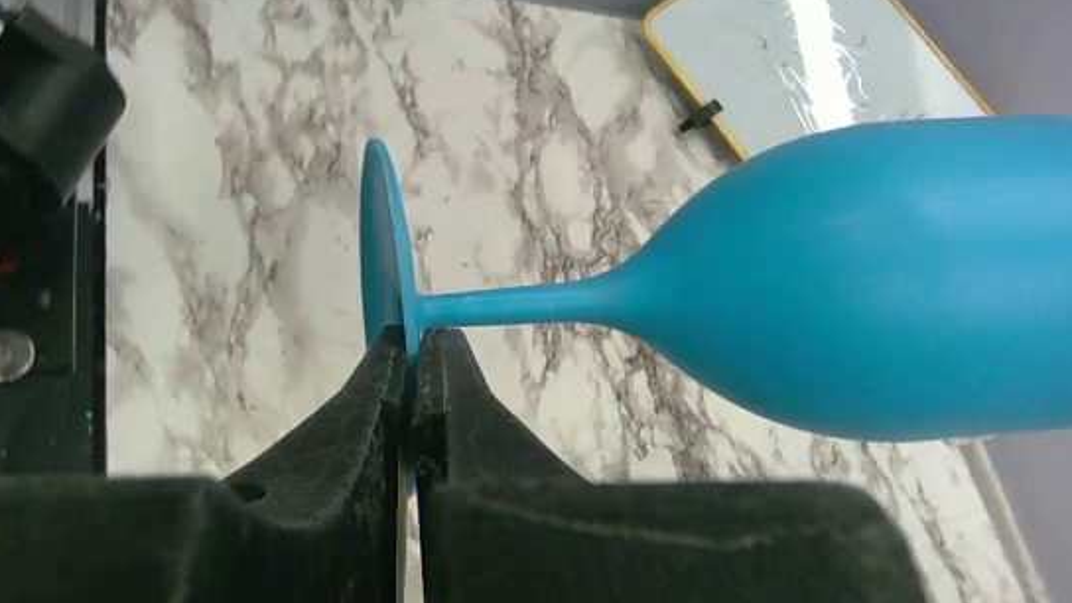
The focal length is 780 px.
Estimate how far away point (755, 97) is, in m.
0.716
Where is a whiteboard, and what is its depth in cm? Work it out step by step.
Pixel: (791, 34)
Edge pixels: (724, 137), (895, 1)
Apparent size = √((895 - 724)² + (137 - 1)²) = 218 px
True size ≈ 21.1 cm
Distance = focal length × true size / apparent size = 780 × 21.1 / 218 = 75.5 cm
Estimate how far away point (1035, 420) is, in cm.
16.5
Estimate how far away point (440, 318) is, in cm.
16.0
